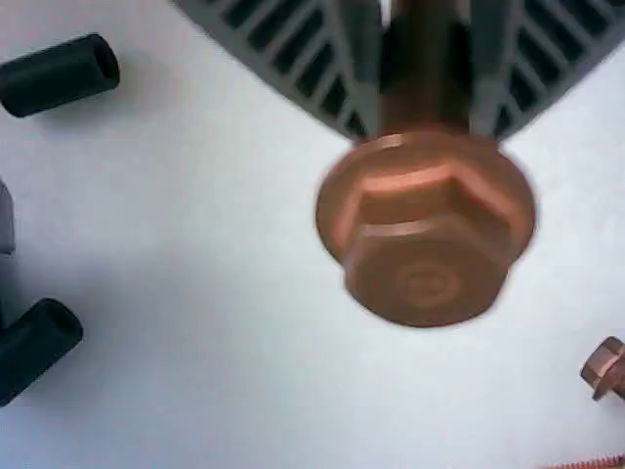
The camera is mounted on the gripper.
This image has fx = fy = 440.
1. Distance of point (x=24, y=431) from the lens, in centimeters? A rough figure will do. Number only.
27
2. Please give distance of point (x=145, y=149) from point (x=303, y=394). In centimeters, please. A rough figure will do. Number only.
19
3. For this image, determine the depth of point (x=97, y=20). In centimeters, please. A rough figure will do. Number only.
26
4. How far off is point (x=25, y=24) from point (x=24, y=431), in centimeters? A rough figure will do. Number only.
24
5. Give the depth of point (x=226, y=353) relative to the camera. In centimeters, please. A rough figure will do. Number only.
29
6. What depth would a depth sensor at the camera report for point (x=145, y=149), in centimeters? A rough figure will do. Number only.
27
